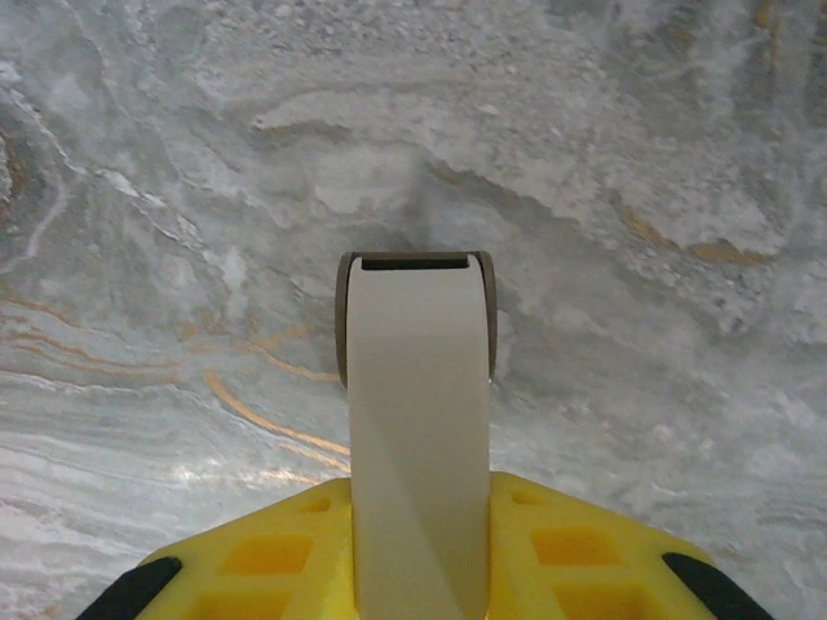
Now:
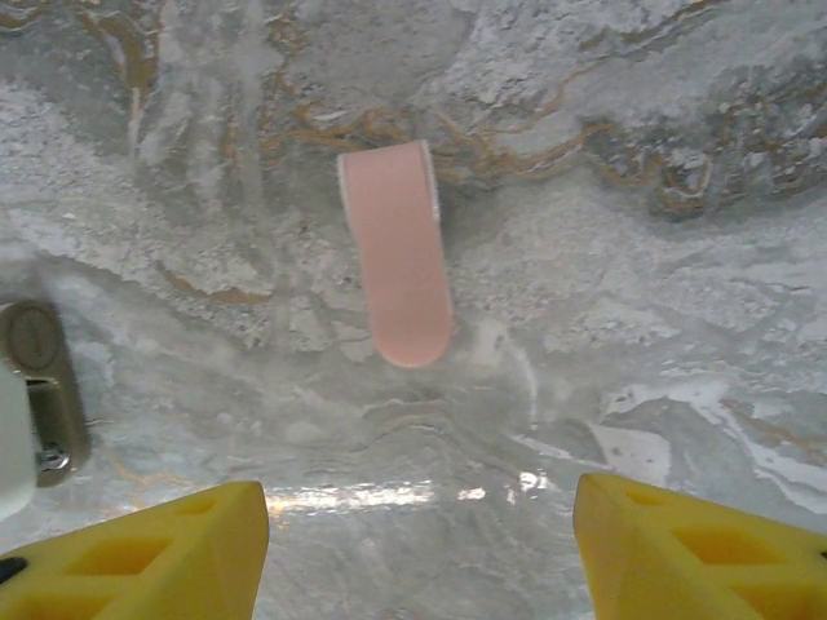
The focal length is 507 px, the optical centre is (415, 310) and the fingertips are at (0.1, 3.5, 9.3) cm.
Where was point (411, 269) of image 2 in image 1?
out of view
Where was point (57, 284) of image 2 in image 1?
[450, 216]
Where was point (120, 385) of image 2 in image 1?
[517, 375]
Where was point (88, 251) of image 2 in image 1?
[508, 167]
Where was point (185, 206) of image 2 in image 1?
[675, 104]
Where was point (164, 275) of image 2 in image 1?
[619, 213]
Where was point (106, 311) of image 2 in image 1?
[518, 263]
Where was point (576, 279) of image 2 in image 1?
out of view
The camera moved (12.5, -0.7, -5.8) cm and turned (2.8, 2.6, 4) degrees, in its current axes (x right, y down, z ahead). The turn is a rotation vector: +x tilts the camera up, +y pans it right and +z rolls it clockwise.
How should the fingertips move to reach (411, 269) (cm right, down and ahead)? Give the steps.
In image 1: out of view, so can't triangulate
Depth by eye: about 13.6 cm
Right of the camera = (x - centre x) * depth / focal length = (411 - 415) * 13.6 / 507 = -0.1 cm
Down from the camera = (y - centre y) * depth / focal length = (269 - 310) * 13.6 / 507 = -1.1 cm
Offset = (right, down, depth) - fingertips = (-0.1, -1.1, 13.6) - (0.1, 3.5, 9.3) = (-0.2, -4.6, 4.3) cm
Between the fingers? no
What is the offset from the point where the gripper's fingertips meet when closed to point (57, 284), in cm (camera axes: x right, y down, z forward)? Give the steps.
In image 1: (450, 216)
Lens distortion: small
Without the rotation = (450, 216) rotated by (-2.8, -2.6, -4) degrees = (421, 240)
Shift in x = 421 - 57 = 364 px
Pixels from centre = 421 - 415 = 6 px
Depth = (focal length * move right - pixels from centre * move ahead) / shift = (507 * 12.5 - 6 * (-5.8)) / 364 = (6337.5 - (-34.8)) / 364 = 6372.3 / 364 = 17.5 cm
Right of the camera = (x - centre x) * depth / focal length = (57 - 415) * 17.5 / 507 = -12.4 cm
Down from the camera = (y - centre y) * depth / focal length = (284 - 310) * 17.5 / 507 = -0.9 cm
Offset = (right, down, depth) - fingertips = (-12.4, -0.9, 17.5) - (0.1, 3.5, 9.3) = (-12.5, -4.4, 8.2) cm
Between the fingers? no
